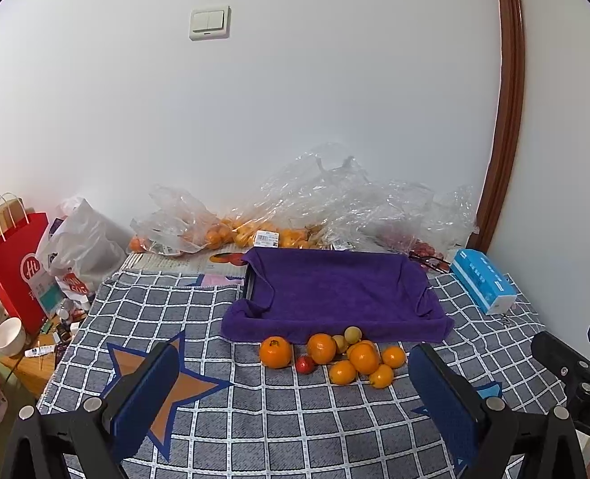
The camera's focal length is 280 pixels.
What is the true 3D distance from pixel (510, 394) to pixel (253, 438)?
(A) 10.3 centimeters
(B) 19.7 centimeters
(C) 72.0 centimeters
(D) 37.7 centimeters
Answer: (D)
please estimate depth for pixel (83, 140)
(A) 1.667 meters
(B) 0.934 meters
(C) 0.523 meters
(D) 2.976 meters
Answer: (C)
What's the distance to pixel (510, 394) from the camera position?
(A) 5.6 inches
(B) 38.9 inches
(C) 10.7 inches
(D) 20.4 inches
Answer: (C)
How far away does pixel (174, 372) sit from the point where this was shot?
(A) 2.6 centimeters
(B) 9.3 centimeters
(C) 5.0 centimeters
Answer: (B)
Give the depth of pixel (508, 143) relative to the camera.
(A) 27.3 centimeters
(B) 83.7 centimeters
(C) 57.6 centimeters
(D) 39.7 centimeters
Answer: (C)
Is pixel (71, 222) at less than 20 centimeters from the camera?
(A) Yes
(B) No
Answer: (B)
